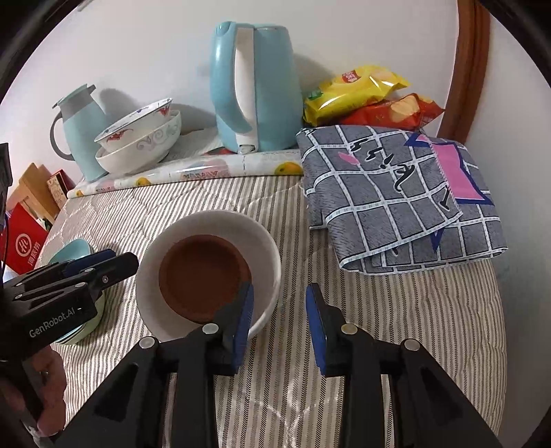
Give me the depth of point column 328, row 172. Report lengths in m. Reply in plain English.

The camera is separated from point column 328, row 172 by 0.201 m.

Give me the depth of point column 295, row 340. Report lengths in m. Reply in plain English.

The camera is separated from point column 295, row 340 by 0.171 m.

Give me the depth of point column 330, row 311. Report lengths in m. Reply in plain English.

The camera is separated from point column 330, row 311 by 0.090 m.

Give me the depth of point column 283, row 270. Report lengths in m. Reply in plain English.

The camera is separated from point column 283, row 270 by 0.211 m.

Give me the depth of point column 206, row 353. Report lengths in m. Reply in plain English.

The camera is separated from point column 206, row 353 by 0.064 m.

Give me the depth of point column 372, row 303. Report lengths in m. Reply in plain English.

The camera is separated from point column 372, row 303 by 0.182 m.

